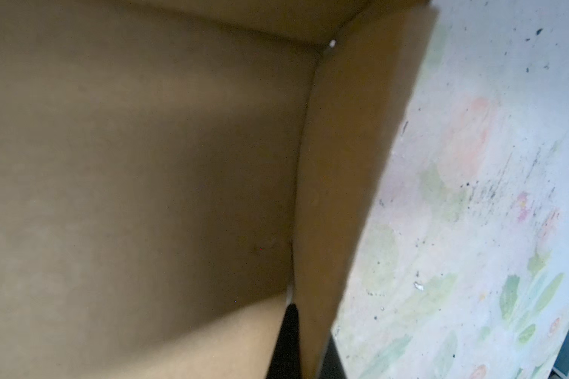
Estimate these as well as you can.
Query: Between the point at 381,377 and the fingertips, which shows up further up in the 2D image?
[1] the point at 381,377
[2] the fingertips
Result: 2
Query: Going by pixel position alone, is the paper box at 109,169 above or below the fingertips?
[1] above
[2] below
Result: 1
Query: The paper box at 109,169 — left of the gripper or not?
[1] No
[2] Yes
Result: 2
